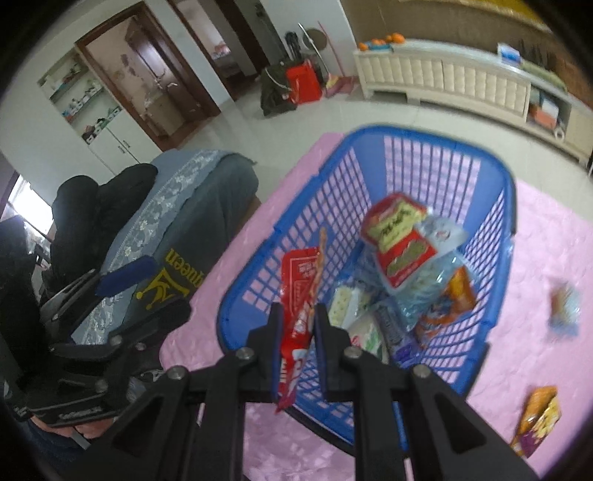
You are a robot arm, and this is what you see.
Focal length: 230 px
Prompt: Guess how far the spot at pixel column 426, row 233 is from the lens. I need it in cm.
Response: 16.7 centimeters

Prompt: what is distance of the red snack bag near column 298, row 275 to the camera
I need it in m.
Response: 0.123 meters

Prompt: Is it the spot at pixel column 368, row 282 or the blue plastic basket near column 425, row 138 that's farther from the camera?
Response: the spot at pixel column 368, row 282

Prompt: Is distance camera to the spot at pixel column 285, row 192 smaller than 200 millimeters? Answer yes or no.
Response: no

